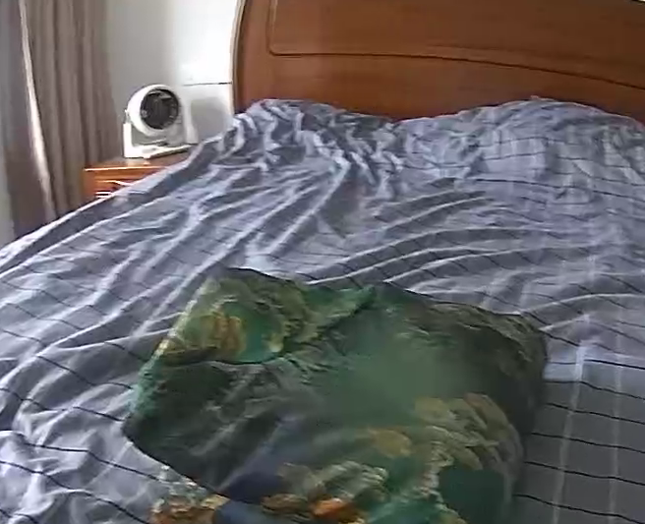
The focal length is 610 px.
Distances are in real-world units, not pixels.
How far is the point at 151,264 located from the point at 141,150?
1.44m

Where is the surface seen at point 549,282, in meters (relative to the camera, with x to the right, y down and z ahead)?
(0.346, 0.022, 0.894)

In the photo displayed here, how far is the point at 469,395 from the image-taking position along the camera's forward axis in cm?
43.4

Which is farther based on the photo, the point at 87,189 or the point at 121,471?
the point at 87,189

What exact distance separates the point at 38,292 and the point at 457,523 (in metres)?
0.73

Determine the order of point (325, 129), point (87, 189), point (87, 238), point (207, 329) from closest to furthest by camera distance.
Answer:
point (207, 329)
point (87, 238)
point (325, 129)
point (87, 189)

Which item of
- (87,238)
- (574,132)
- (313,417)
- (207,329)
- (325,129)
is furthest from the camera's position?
(325,129)

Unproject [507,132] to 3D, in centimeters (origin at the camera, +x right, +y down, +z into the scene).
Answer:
(47.0, -36.2, 154.1)

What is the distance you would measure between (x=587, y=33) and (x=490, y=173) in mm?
671

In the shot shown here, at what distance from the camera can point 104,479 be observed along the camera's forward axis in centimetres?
48.7

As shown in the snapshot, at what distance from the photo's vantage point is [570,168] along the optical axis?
141.7 centimetres

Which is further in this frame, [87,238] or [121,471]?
[87,238]

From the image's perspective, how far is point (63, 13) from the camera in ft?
7.04

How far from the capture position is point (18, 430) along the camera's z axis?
0.57 metres

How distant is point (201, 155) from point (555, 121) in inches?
36.43

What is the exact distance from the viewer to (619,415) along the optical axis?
54.6 cm

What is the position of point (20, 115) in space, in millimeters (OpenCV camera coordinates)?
(-1185, -648, 2150)

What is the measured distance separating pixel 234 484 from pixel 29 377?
14.57 inches

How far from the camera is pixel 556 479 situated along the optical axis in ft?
1.48

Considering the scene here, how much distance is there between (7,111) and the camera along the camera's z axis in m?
2.13

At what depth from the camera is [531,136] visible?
4.923ft

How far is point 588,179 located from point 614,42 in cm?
61.0

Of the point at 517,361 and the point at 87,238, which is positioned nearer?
the point at 517,361
